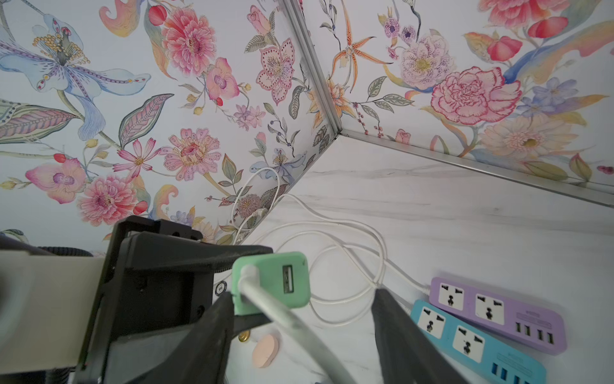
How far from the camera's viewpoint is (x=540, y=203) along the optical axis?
0.42 metres

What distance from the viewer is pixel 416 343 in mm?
67

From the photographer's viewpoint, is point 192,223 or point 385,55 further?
point 192,223

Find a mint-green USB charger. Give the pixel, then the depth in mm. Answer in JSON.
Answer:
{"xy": [279, 283], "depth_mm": 104}

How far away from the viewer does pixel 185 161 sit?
59.7 cm

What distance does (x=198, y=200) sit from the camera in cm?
65.0

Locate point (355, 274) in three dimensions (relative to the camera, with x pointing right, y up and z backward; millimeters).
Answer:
(126, -192, -488)

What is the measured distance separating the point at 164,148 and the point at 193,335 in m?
0.59

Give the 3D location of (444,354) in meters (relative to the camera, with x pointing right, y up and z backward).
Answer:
(0.235, -0.258, -0.348)

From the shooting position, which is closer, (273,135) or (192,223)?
(192,223)

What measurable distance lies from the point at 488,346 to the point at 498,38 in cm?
45.6

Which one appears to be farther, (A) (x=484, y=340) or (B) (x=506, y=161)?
(B) (x=506, y=161)

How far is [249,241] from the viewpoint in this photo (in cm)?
69.4

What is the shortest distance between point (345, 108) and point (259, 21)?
0.36m

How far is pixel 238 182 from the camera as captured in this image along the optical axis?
711 mm

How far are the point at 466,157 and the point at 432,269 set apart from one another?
30.5 centimetres

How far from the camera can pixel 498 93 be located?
0.41m

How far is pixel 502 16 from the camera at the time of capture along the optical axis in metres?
0.34
